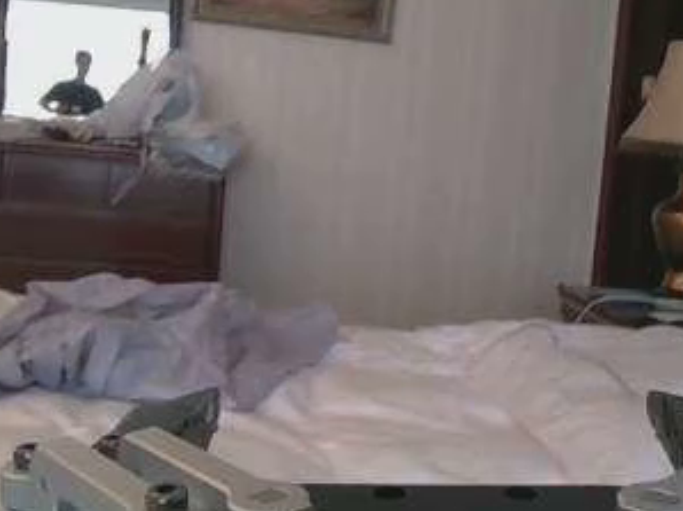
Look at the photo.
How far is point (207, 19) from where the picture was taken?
3533 millimetres

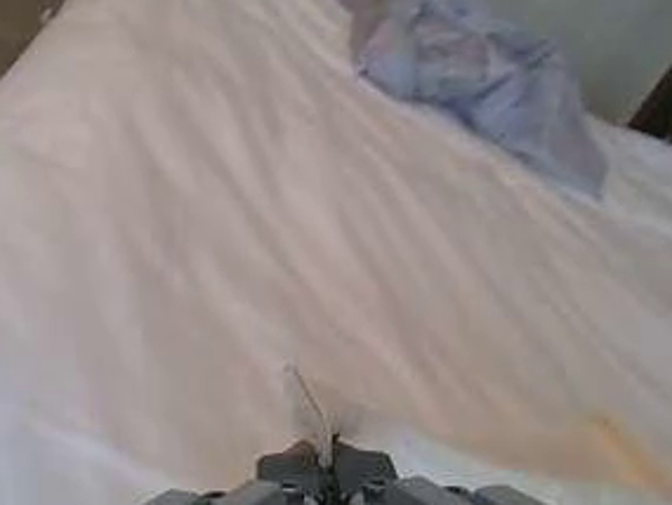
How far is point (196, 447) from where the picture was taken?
414 millimetres

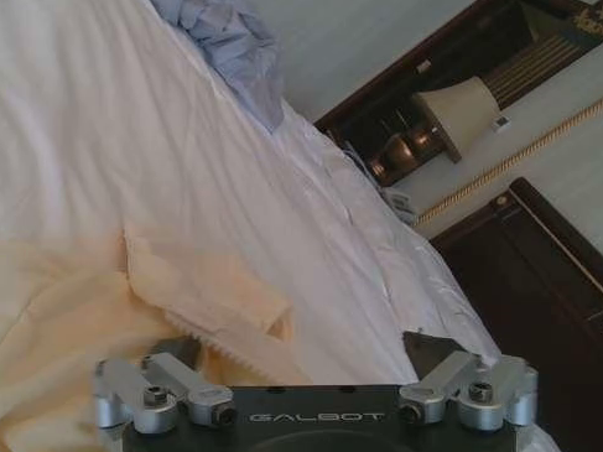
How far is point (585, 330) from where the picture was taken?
1812 millimetres

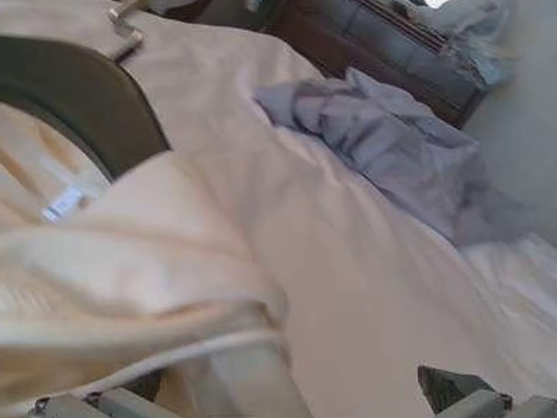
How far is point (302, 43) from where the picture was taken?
2905 millimetres

